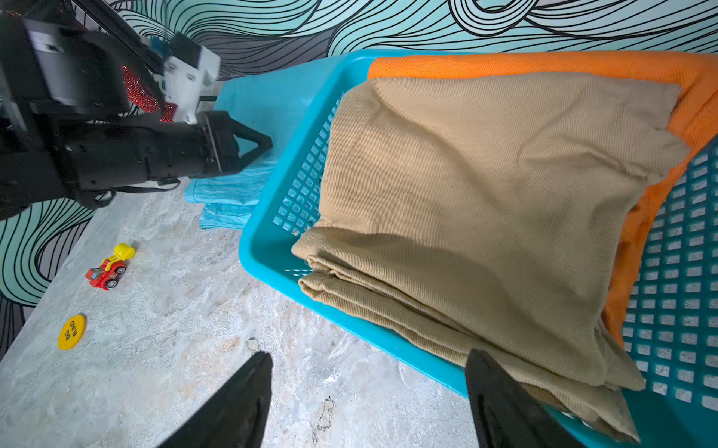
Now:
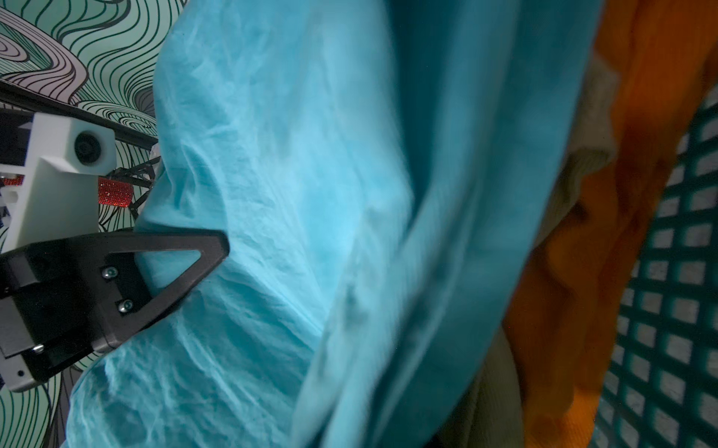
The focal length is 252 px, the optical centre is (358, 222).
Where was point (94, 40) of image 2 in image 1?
out of view
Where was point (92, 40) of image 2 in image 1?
out of view
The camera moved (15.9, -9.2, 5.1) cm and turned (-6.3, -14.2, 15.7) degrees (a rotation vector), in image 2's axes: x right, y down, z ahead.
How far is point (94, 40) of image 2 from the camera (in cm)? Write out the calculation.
Match in image 1: out of view, so can't triangulate
Depth by eye ≈ 39.8 cm
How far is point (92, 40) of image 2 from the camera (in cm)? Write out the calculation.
Match in image 1: out of view, so can't triangulate
Depth by eye ≈ 39.8 cm
